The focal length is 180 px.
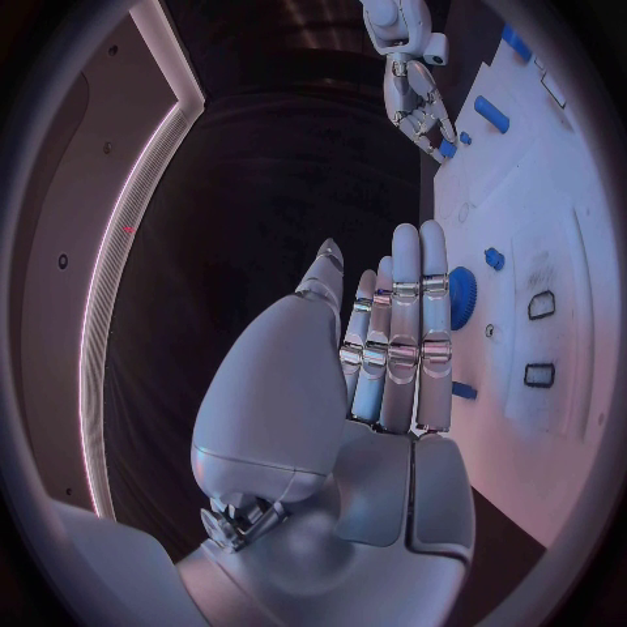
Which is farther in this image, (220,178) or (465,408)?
(220,178)

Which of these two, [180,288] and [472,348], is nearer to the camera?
[472,348]

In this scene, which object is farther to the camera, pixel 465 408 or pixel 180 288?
pixel 180 288

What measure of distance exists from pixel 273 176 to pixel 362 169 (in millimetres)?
373

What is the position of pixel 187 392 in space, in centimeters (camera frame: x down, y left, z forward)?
(27.1, 54.8, 60.3)

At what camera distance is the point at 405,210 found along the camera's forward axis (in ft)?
2.020

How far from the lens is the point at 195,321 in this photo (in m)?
0.630

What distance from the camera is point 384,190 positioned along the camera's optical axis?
0.625m

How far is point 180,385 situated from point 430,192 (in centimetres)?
98.7

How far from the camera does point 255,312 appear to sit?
621 millimetres

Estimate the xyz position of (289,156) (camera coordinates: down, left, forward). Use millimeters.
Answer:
(-548, 122, 658)

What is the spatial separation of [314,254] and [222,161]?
2.072ft

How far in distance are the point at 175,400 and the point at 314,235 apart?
0.816m

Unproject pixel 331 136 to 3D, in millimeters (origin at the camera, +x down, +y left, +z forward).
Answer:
(-641, -63, 657)

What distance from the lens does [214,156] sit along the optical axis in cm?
69.3

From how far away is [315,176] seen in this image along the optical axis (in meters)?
0.643

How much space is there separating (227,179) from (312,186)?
1.329 feet

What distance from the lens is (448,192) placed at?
22.2 centimetres

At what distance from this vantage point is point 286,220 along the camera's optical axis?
25.09 inches

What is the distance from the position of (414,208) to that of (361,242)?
278mm

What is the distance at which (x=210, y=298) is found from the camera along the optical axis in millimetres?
634
